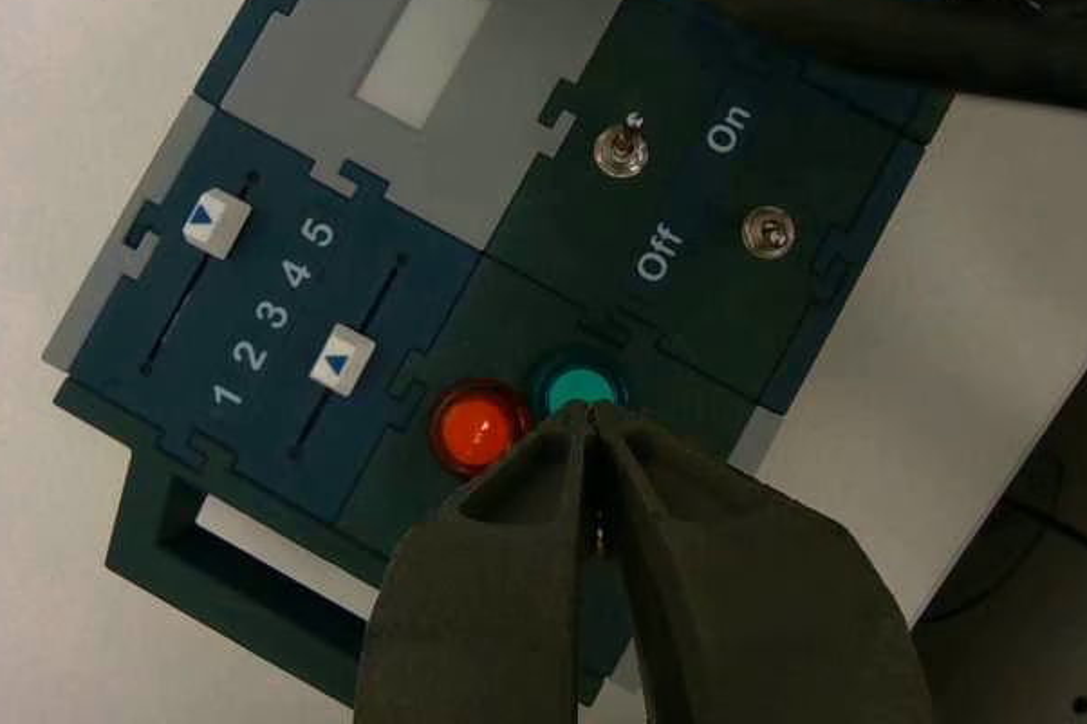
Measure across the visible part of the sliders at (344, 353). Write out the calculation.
True span ~ 2.0 cm
Opposite edges: (327, 389), (356, 330)
Apparent span = sqrt((356 - 327)**2 + (389 - 330)**2) = 66 px
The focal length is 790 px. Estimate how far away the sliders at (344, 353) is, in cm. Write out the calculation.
Depth = focal length * true span / apparent span = 790 * 2.0 / 66 = 23.9 cm
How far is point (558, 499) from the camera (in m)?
0.096
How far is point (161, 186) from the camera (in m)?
0.254
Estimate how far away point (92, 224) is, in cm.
34.2
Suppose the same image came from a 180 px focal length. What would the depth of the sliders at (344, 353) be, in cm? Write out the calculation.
Depth = focal length * true span / apparent span = 180 * 2.0 / 66 = 5.5 cm
